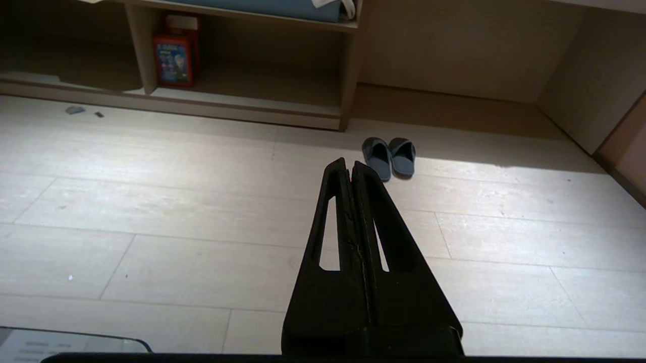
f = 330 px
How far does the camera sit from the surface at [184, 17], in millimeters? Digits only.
1339

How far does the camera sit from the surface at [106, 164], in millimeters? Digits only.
1067

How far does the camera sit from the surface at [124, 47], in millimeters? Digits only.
1571

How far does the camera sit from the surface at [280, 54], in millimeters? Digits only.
1678

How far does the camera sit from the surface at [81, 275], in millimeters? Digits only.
765

